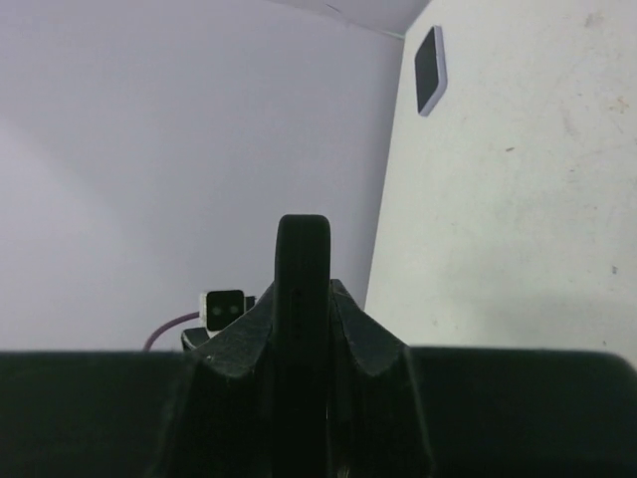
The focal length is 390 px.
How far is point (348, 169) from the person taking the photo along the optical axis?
840 mm

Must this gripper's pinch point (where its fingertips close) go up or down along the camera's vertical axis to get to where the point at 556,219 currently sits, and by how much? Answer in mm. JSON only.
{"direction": "up", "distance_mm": 34}

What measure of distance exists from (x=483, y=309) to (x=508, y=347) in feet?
0.184

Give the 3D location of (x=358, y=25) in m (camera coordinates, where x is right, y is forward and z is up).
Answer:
(0.092, 0.846, 0.461)

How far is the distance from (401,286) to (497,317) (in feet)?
0.813

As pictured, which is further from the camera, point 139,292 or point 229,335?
point 139,292

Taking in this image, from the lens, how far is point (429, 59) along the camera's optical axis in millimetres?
653

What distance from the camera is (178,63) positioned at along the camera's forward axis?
0.774 metres

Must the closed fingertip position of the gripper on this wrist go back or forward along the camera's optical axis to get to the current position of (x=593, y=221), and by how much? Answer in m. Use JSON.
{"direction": "forward", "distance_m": 0.150}

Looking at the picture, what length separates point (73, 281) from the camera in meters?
0.721

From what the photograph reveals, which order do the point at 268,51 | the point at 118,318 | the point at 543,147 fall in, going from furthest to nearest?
the point at 268,51
the point at 118,318
the point at 543,147

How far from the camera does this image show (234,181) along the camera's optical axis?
791mm

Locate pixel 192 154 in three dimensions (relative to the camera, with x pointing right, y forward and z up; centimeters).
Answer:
(-24.5, 77.5, 16.4)

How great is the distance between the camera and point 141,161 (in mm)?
754

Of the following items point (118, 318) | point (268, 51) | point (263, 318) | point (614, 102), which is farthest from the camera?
point (268, 51)

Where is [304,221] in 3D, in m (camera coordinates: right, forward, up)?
(-0.003, 0.097, 0.004)

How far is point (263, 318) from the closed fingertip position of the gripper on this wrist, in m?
0.050

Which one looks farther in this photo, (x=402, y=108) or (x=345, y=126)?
(x=345, y=126)

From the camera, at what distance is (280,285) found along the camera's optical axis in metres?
0.090

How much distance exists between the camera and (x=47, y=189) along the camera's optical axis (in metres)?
0.715

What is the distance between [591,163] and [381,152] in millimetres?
564

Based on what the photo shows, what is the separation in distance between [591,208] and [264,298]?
11.74 inches

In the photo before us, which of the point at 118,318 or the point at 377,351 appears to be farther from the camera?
the point at 118,318

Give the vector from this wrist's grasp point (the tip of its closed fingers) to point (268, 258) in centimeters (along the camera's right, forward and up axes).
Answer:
(-9.5, 65.2, -2.4)

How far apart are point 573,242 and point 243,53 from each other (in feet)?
2.349

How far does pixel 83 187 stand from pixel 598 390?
842mm

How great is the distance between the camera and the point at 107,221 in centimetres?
73.7
